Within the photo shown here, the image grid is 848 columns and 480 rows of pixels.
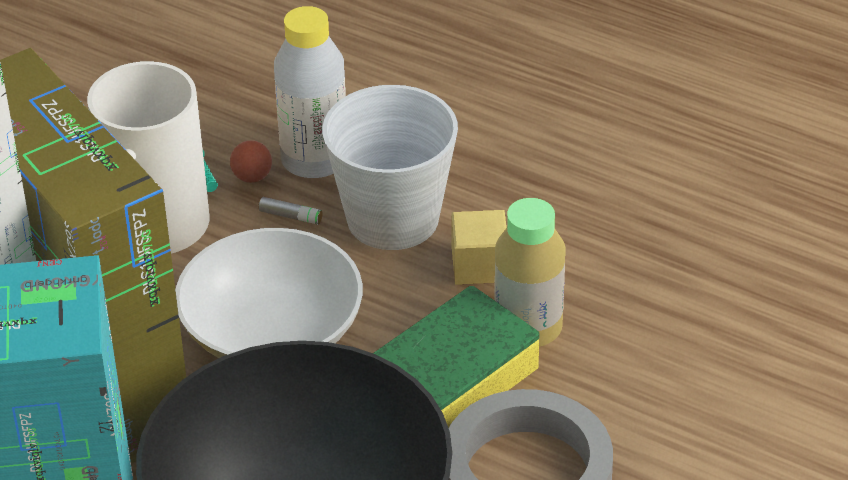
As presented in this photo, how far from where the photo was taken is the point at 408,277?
60.52 inches

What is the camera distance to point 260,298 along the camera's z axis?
1.519m

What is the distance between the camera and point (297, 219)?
5.173 feet

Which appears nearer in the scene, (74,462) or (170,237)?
(74,462)

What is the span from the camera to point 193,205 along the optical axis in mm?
1545

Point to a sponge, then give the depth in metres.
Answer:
(466, 351), 1.439 metres

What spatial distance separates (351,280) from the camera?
1.498m

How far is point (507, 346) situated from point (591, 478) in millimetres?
114

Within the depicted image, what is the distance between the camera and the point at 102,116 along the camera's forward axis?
1.534 meters

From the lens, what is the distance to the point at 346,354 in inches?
54.42

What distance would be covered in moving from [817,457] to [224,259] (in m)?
0.412

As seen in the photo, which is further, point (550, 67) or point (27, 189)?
point (550, 67)

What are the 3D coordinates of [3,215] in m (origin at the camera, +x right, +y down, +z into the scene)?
(-0.238, -0.014, 1.285)

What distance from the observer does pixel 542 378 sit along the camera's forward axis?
1467 millimetres

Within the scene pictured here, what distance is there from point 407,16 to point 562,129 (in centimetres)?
17.7

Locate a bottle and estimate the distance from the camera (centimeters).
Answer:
(306,90), 155.8 centimeters

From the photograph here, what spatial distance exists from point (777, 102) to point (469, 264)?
0.297m

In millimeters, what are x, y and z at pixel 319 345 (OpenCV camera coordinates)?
(-64, 64, 1383)

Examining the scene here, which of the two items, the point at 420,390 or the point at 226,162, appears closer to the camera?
the point at 420,390
